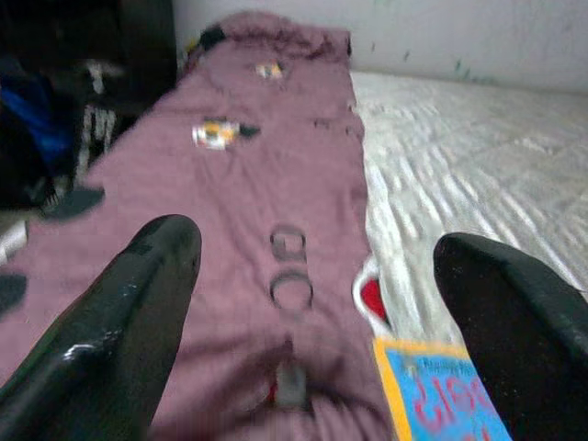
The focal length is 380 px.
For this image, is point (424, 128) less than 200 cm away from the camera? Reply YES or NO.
YES
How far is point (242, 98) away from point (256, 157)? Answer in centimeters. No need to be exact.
about 30 cm
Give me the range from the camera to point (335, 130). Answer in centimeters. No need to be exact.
about 76 cm
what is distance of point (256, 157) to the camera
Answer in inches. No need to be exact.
about 25 in
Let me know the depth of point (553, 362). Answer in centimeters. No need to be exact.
about 6 cm
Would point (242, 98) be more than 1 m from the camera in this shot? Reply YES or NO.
NO
